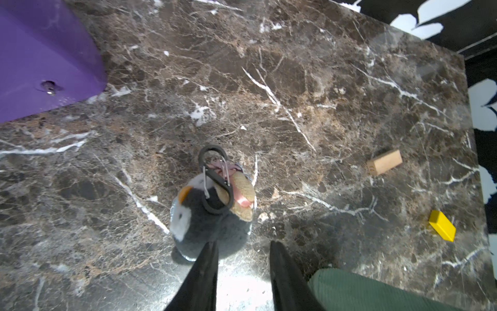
| gap fingertips the black carabiner | 0.148 m |
| sideways move to the wooden block at column 389, row 160 | right 0.269 m |
| gripper advance to level with the wooden block at column 389, row 160 | 0.217 m |
